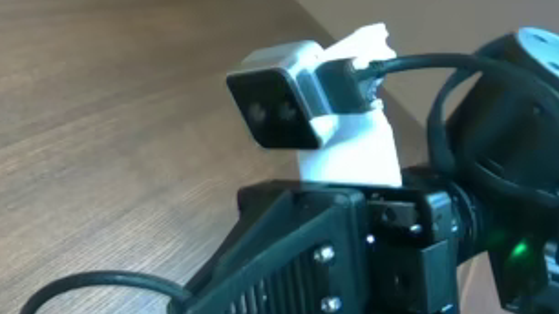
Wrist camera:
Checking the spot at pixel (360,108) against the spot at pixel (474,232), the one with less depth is the spot at pixel (360,108).
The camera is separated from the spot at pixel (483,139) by 281mm.
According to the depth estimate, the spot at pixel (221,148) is 634mm from the camera.
